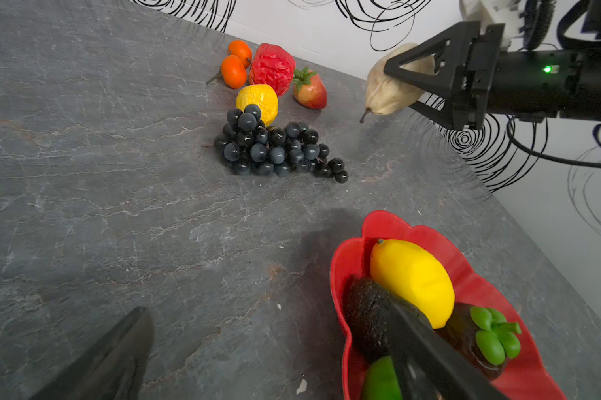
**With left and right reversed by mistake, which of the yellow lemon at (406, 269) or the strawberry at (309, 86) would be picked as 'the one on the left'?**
the yellow lemon

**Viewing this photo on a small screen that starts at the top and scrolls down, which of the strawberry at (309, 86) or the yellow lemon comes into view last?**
the yellow lemon

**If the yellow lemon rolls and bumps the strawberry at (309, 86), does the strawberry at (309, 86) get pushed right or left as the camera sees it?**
left

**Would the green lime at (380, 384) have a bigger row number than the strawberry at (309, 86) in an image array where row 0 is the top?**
yes

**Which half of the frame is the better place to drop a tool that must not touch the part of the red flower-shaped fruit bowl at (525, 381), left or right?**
left

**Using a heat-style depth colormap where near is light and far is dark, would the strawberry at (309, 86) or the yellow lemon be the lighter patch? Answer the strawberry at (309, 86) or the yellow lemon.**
the yellow lemon

